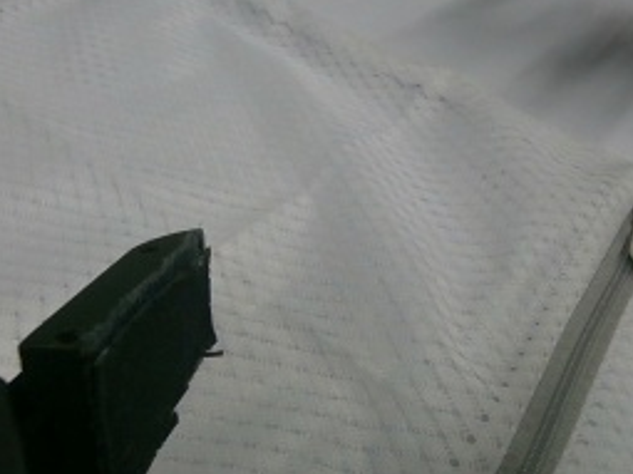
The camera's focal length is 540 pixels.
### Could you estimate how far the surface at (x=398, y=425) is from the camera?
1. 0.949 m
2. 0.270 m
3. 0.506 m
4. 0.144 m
4

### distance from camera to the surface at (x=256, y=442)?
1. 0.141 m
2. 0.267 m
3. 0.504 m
1

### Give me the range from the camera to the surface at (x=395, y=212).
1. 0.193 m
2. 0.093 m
1

